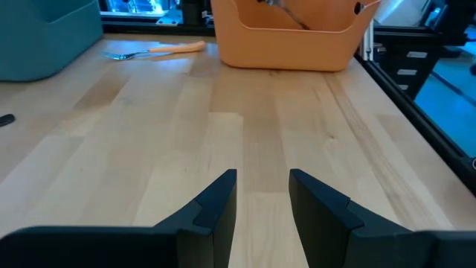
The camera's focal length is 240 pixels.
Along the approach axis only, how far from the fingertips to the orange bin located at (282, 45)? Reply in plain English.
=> Something like 322mm.
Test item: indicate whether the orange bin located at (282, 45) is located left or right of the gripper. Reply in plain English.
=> From what I can see, right.
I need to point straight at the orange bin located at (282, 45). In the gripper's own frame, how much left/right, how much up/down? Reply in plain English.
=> Go 58mm to the right and 62mm up.
